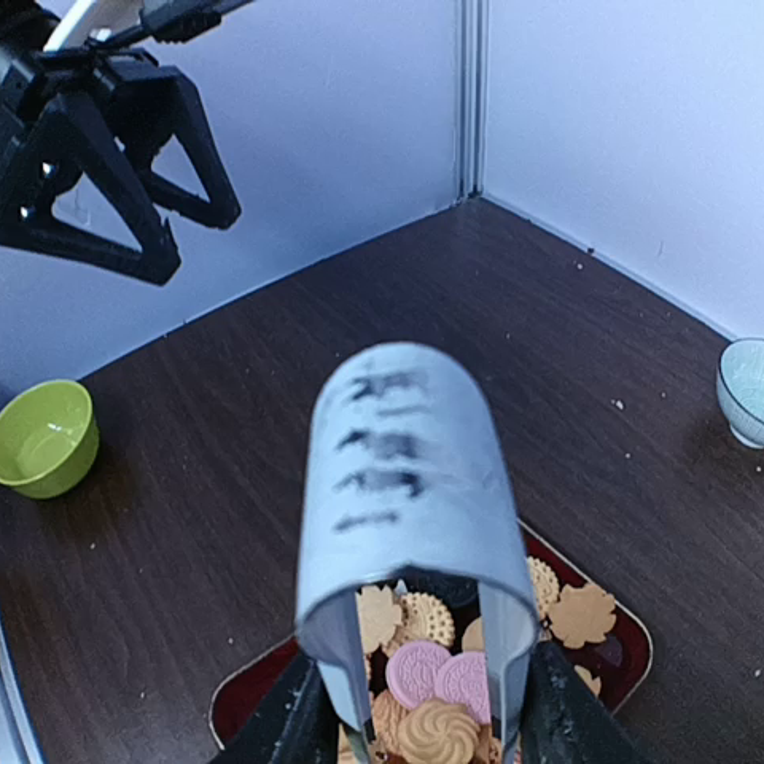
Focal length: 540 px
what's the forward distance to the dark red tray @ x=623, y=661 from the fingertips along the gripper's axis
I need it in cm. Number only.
13.1
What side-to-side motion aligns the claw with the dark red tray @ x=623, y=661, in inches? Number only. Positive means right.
4.8
